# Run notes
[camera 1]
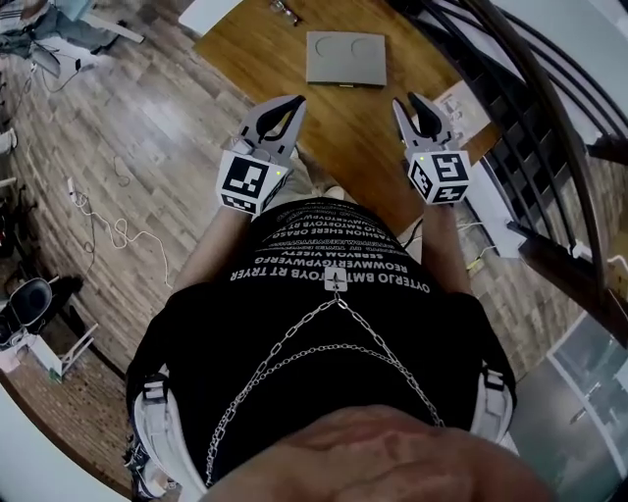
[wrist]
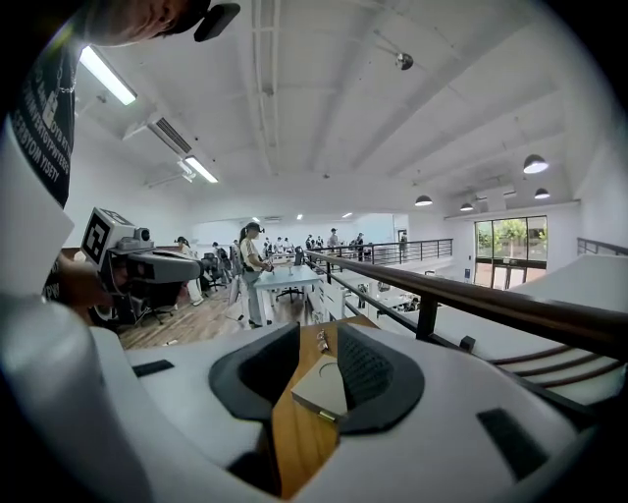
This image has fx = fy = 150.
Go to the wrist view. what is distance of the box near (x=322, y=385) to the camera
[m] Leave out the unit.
0.34

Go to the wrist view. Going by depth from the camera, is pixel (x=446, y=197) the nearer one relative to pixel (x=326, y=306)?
no

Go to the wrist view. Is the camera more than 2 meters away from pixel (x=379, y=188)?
yes

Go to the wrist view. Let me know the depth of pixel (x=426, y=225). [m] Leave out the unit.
5.52

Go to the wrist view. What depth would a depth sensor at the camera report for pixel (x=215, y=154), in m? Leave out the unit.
2.82

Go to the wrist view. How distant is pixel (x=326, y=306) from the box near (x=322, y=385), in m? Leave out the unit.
0.93

